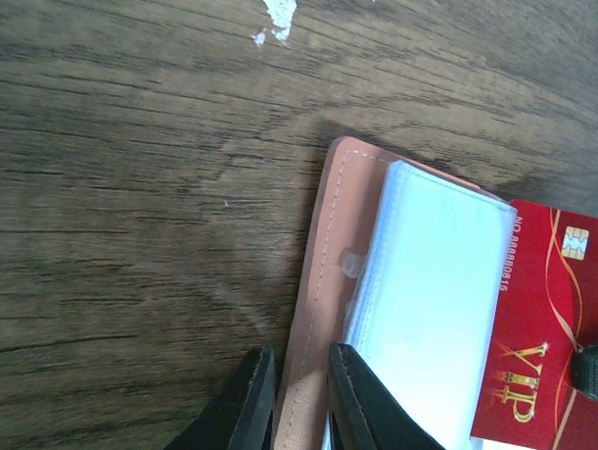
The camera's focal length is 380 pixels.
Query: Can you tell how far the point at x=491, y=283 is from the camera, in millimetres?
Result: Around 127 mm.
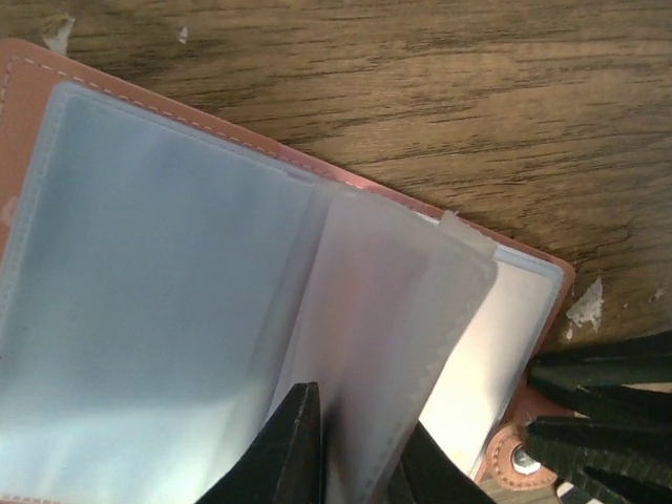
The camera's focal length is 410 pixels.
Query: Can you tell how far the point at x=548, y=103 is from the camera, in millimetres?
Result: Around 117 mm.
